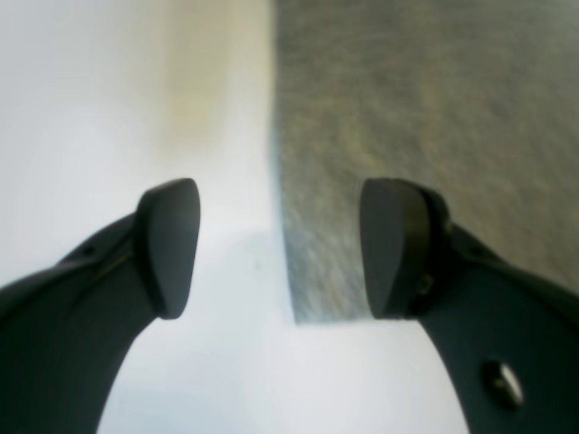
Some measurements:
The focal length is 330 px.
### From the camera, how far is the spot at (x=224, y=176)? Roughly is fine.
Close to 0.16 m.

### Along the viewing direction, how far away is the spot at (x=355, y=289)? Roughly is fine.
About 0.15 m from the camera.

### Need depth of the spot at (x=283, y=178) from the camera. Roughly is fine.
Somewhere near 0.16 m.

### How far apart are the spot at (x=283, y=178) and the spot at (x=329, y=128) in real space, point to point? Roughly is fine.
Roughly 0.03 m in a straight line.

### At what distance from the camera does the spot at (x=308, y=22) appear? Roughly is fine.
About 0.17 m.

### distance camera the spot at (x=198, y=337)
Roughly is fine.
The spot at (x=198, y=337) sits about 0.16 m away.

